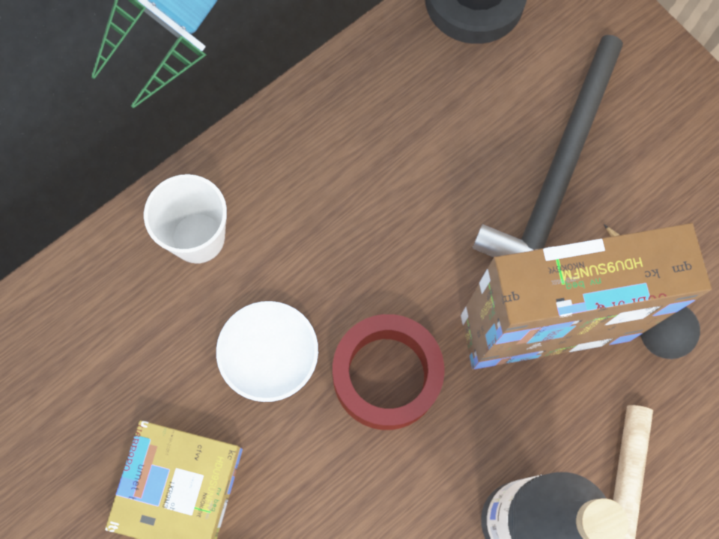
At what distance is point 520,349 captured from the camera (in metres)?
0.856

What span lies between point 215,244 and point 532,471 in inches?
15.02

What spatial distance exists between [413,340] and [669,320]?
0.812ft

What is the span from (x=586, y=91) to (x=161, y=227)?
46.9cm

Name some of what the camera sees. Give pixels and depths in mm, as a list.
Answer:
- hammer [560,161]: 961 mm
- ball [673,335]: 884 mm

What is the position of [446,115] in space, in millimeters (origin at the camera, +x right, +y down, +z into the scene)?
(94, -167, 999)

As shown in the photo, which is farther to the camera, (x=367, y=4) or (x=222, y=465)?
(x=367, y=4)

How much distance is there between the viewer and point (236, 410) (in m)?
0.912

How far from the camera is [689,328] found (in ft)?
2.904

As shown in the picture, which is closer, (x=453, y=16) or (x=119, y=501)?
(x=119, y=501)

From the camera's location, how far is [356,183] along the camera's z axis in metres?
0.977

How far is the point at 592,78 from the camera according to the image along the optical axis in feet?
3.240

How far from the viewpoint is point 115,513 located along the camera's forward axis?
2.762 feet

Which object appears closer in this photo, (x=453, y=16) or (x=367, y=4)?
(x=453, y=16)

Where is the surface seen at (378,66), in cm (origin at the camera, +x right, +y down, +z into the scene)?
(2.1, -22.4, 101.3)

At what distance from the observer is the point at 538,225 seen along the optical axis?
94.1 cm

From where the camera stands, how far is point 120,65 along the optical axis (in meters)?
1.115

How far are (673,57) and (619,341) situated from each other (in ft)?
1.097
